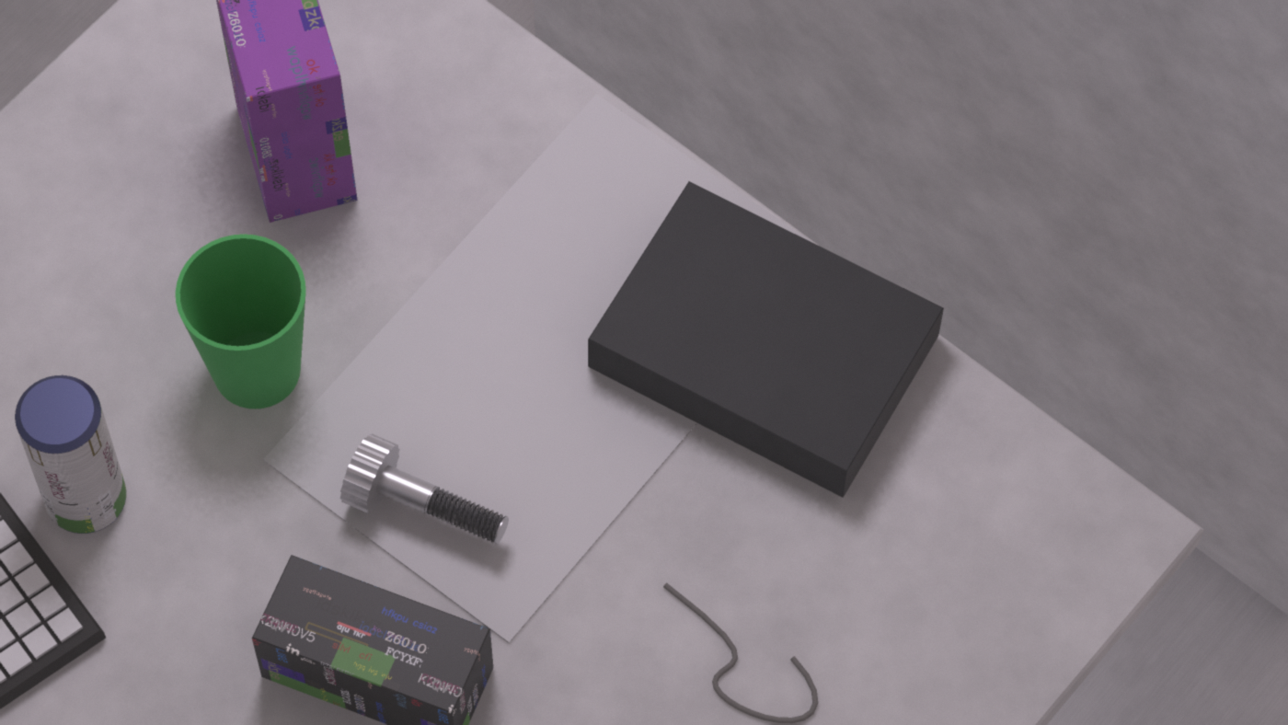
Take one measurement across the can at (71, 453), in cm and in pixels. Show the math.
Actual span ≈ 5.2 cm
Opposite edges: (31, 468), (111, 439)
Apparent span = √((111 - 31)² + (468 - 439)²) = 85 px
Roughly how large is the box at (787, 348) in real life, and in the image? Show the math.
Actual span ≈ 19.5 cm
Opposite edges: (633, 269), (897, 405)
Apparent span = √((897 - 633)² + (405 - 269)²) = 297 px
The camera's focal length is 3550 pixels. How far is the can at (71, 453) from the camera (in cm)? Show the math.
Depth = focal length × actual span / apparent span = 3550 × 5.2 / 85 = 217.2 cm
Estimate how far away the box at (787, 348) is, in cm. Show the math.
Depth = focal length × actual span / apparent span = 3550 × 19.5 / 297 = 233.1 cm
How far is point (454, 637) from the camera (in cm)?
218.3
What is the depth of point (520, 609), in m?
2.263
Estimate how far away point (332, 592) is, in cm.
219.5
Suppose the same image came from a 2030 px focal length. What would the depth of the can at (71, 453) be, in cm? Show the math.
Depth = focal length × actual span / apparent span = 2030 × 5.2 / 85 = 124.2 cm
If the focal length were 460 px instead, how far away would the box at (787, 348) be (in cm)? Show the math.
Depth = focal length × actual span / apparent span = 460 × 19.5 / 297 = 30.2 cm
